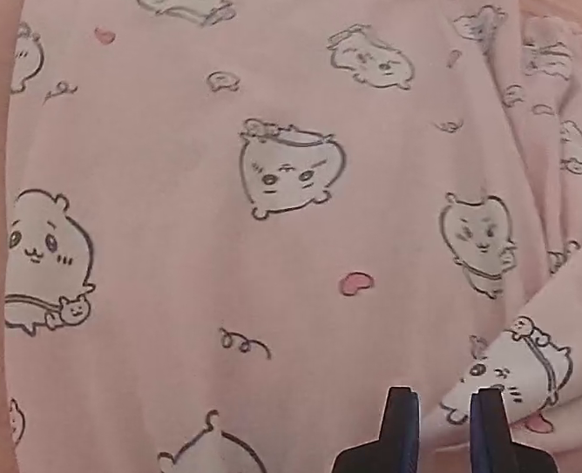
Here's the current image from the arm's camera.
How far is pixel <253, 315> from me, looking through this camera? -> Roughly 14.2 cm from the viewpoint.
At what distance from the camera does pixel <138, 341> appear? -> Roughly 13.0 cm.
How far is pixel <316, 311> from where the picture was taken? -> It's 14.7 cm away.
